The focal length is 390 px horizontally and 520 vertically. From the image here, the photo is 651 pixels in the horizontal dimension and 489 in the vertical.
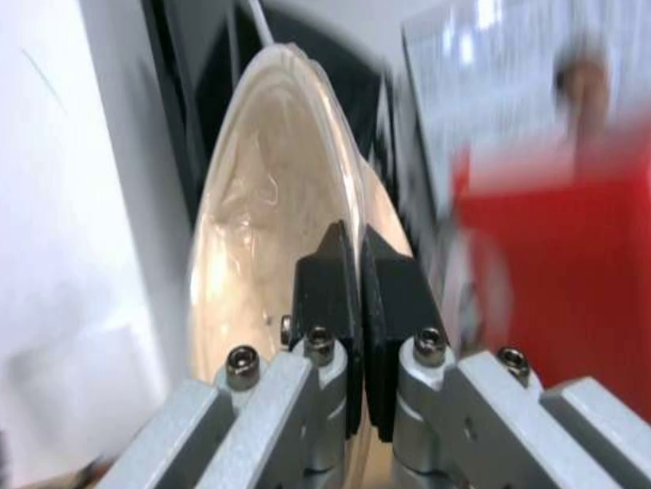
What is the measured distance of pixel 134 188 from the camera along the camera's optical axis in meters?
0.840

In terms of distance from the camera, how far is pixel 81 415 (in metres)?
0.833

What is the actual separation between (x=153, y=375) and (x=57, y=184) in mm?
376

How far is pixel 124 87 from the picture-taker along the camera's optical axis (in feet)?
2.805

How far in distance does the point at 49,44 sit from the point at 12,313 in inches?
17.98

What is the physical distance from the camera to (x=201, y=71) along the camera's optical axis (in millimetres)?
828

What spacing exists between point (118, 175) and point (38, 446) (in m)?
0.504

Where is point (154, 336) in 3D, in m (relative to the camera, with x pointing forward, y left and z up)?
(0.833, 0.370, -0.150)

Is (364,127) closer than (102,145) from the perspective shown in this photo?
No

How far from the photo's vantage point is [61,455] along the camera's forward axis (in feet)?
2.826

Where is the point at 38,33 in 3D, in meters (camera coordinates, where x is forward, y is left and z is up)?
(0.807, 0.616, 0.340)

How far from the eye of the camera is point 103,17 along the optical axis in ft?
2.706

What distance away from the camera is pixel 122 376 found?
800 mm

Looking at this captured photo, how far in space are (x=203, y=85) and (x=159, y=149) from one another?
204 millimetres

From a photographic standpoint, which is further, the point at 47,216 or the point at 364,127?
the point at 364,127

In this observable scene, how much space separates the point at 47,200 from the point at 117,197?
0.565 ft

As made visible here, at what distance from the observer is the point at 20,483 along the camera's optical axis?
0.880 metres

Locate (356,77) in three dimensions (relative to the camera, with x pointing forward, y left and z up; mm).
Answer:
(1343, -108, 435)

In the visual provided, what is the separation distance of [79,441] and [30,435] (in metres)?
0.124

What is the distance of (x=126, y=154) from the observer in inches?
32.70

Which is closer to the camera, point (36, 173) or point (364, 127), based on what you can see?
point (36, 173)
